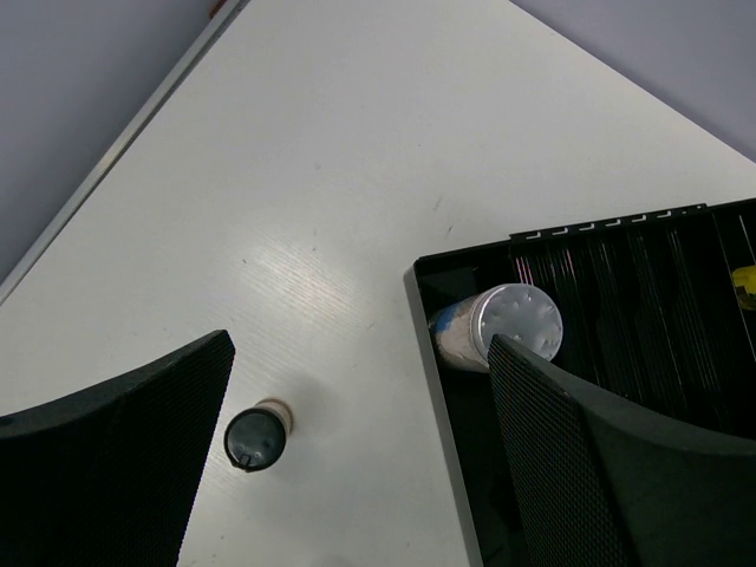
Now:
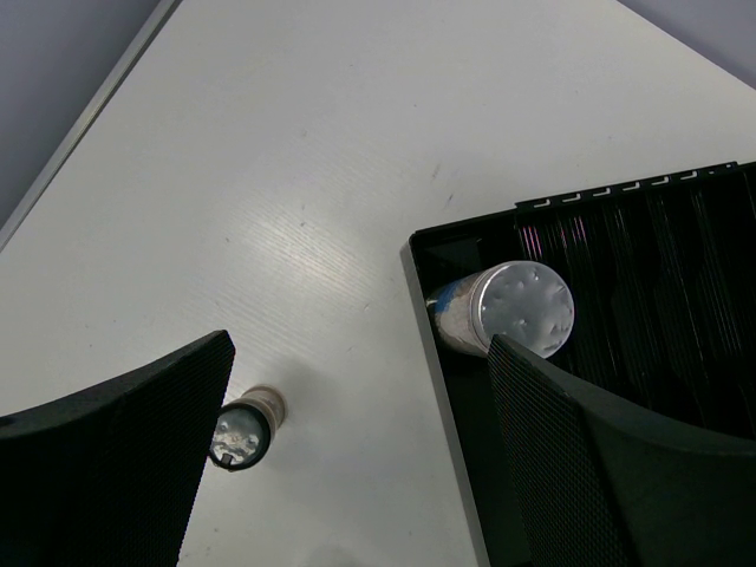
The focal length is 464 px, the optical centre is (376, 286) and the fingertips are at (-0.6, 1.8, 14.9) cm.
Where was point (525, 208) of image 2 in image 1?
[518, 239]
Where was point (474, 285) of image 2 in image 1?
[473, 305]
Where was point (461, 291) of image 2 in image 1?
[461, 311]
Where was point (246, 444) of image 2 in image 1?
[263, 446]
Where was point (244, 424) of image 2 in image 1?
[261, 427]
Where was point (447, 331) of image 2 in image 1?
[447, 348]
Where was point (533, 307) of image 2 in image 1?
[526, 324]
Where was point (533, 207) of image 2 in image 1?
[525, 238]
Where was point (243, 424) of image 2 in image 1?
[261, 427]
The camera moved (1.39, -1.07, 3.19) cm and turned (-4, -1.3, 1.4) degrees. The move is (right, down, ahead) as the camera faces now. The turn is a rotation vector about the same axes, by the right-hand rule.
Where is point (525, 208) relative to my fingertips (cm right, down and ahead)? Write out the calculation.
In image 1: (518, 239)
Lens distortion: small
Without the rotation = (518, 239) rotated by (4, 1.3, -1.4) degrees = (529, 202)
Parallax in y = 202 − 208 = -6 px, too small to triangulate
Depth ≈ 36.7 cm
Right of the camera = (x − centre x) × depth / focal length = (525 − 376) × 36.7 / 464 = 11.8 cm
Down from the camera = (y − centre y) × depth / focal length = (208 − 286) × 36.7 / 464 = -6.2 cm
Offset = (right, down, depth) − fingertips = (11.8, -6.2, 36.7) − (-0.6, 1.8, 14.9) = (12.4, -8.0, 21.8) cm
Is that point where the fingertips would close? no
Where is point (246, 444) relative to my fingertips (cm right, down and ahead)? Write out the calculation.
In image 1: (263, 446)
Lens distortion: small
Without the rotation = (263, 446) rotated by (4, 1.3, -1.4) degrees = (280, 412)
Parallax in x = 280 − 246 = 34 px
Pixels from centre = 280 − 376 = -96 px
Depth = (focal length × move right − pixels from centre × move ahead) / parallax = (464 × 1.39 − (-96) × 3.19) / 34 = (644.96 − (-306.24)) / 34 = 951.2 / 34 = 28.0 cm
Right of the camera = (x − centre x) × depth / focal length = (246 − 376) × 28.0 / 464 = -7.8 cm
Down from the camera = (y − centre y) × depth / focal length = (444 − 286) × 28.0 / 464 = 9.5 cm
Offset = (right, down, depth) − fingertips = (-7.8, 9.5, 28.0) − (-0.6, 1.8, 14.9) = (-7.2, 7.7, 13.1) cm
Is that point where the fingertips would close? no
